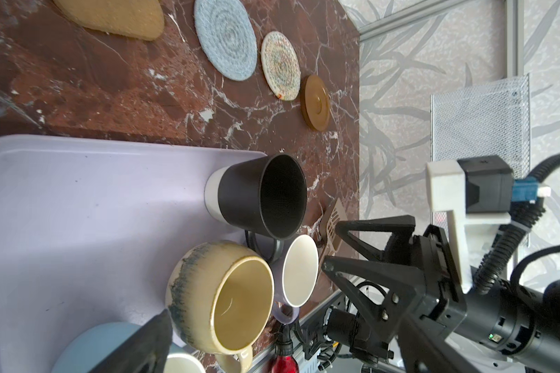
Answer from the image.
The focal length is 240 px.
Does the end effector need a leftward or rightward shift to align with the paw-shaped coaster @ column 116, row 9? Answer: left
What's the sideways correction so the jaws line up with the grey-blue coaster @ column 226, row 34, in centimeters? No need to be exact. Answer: left by 7
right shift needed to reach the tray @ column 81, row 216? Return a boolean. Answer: false
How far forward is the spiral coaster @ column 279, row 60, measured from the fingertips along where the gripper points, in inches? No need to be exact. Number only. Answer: 16
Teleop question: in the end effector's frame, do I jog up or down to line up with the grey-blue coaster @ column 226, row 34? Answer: up
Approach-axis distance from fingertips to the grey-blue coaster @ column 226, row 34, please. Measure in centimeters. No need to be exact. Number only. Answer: 31
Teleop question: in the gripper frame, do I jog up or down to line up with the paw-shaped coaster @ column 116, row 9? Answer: up
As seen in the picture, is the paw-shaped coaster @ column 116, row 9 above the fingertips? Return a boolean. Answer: true
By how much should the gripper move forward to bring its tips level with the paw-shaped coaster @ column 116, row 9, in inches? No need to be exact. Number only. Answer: 8
